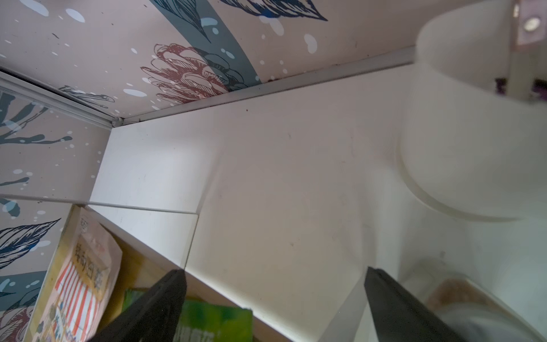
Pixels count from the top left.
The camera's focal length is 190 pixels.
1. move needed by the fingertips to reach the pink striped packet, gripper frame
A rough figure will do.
left: 0.18 m, then down: 0.10 m, then forward: 0.02 m
